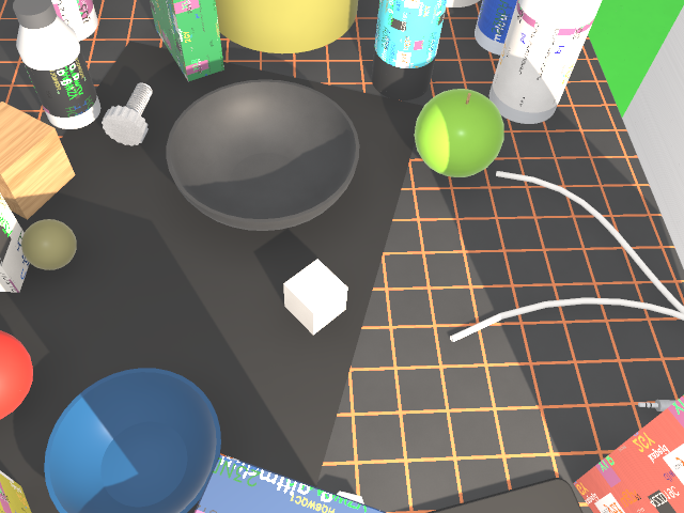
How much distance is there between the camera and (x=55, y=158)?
1.807 feet

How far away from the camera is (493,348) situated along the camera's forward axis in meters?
0.509

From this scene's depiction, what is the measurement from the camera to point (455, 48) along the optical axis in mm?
703

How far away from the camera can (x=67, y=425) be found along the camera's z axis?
1.405 ft

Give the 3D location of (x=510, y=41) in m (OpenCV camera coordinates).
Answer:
(0.151, -0.194, 0.597)

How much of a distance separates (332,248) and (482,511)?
0.762ft

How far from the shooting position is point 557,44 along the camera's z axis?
56.7cm

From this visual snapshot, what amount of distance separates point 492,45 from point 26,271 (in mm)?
501

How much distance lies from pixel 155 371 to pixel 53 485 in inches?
3.58

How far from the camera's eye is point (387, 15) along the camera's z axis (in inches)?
23.14

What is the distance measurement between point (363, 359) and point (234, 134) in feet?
0.801

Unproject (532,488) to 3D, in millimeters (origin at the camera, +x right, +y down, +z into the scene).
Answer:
(127, 155, 443)

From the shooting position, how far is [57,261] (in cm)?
50.7

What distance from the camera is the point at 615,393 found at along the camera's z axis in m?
0.493

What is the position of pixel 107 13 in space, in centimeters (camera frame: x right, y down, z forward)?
(-25.3, -26.2, 71.0)

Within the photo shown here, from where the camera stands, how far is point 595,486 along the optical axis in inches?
16.87

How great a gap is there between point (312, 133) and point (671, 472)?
15.45 inches

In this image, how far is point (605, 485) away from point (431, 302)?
18.1cm
